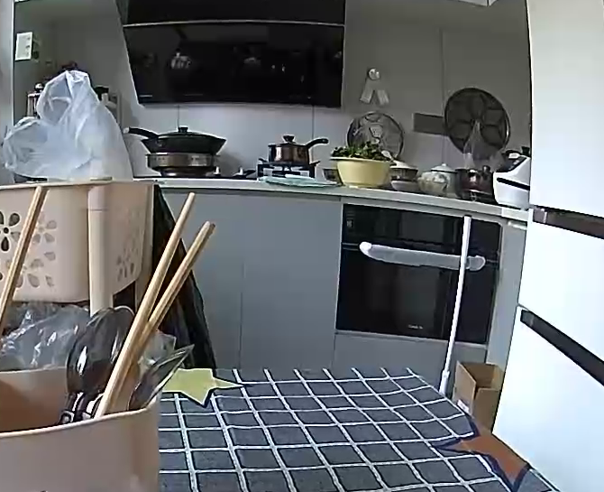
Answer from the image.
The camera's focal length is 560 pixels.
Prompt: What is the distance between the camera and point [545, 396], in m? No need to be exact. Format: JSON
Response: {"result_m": 1.23}

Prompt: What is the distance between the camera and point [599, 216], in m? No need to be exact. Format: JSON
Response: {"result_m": 1.09}

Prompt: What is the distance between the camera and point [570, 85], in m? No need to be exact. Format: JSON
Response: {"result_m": 1.21}

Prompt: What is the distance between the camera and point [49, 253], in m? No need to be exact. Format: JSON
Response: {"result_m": 0.60}

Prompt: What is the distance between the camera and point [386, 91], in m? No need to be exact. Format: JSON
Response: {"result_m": 2.40}

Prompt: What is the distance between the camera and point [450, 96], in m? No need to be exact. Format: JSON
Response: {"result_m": 2.42}

